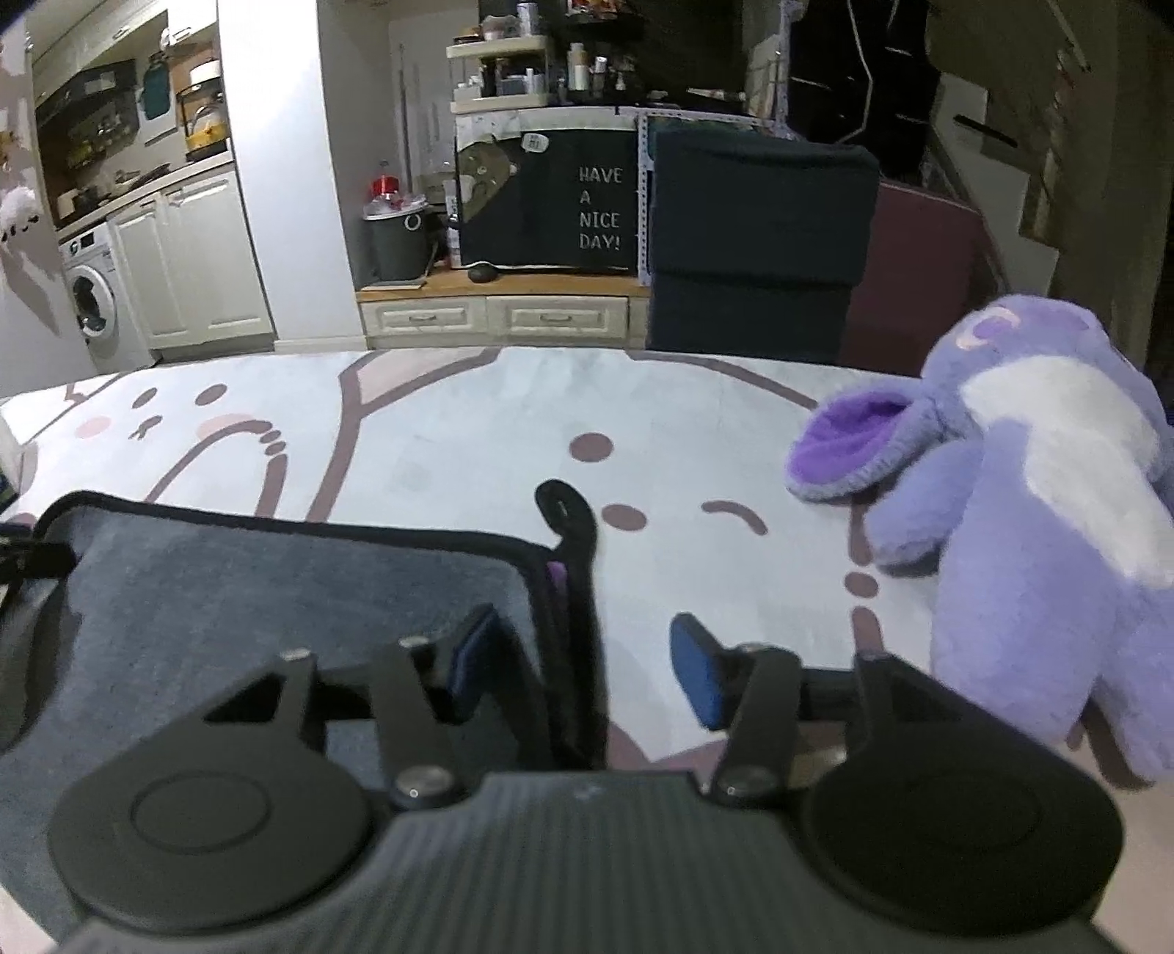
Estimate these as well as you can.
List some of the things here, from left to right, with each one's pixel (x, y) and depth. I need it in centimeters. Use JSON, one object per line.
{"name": "white kitchen cabinet", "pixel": [184, 255], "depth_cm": 167.4}
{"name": "black trash bin", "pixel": [400, 244], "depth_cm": 173.0}
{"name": "white kitchen cabinet", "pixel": [440, 321], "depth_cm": 185.4}
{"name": "black computer mouse", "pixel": [483, 272], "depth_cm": 175.7}
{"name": "white storage shelf", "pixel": [519, 45], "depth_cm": 125.8}
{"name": "white storage shelf", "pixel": [523, 101], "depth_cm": 139.2}
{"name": "black letter board", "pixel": [567, 198], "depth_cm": 160.2}
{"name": "white kitchen cabinet", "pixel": [569, 319], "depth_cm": 180.7}
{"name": "dark gray chair", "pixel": [759, 244], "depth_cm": 79.3}

